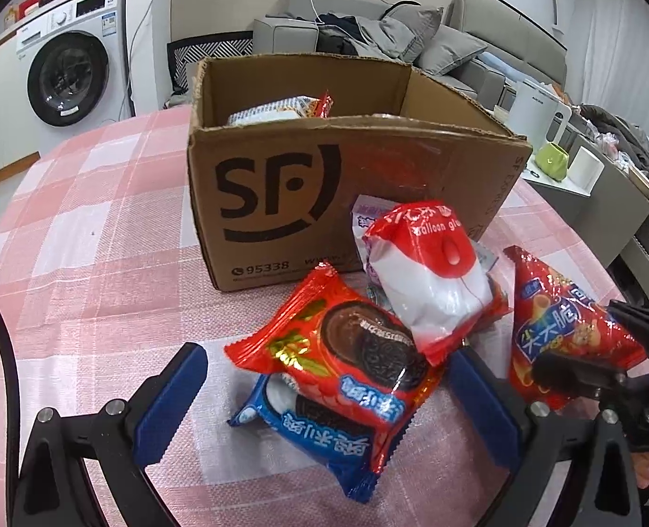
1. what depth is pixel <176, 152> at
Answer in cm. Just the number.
35.1
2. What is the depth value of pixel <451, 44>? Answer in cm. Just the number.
168.2
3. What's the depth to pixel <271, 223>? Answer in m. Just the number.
0.173
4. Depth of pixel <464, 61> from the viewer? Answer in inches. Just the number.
69.2
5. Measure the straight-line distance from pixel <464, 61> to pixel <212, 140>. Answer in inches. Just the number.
101.6
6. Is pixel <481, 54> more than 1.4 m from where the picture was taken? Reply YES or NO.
YES.
